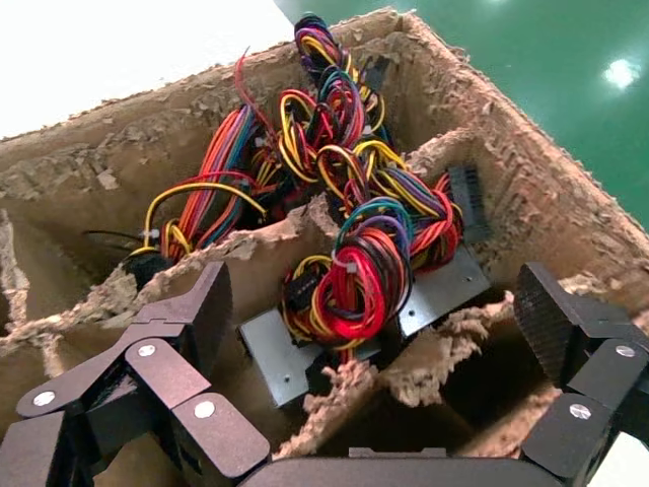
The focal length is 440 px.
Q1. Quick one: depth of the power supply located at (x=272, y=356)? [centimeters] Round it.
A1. 29 centimeters

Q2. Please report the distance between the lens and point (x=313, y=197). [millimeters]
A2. 272 millimeters

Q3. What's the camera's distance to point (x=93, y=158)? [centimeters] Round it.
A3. 27 centimeters

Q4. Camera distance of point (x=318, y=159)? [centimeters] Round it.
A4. 24 centimeters

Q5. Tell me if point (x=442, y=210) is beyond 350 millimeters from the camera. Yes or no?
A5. no

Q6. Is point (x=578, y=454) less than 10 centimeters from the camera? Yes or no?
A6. yes

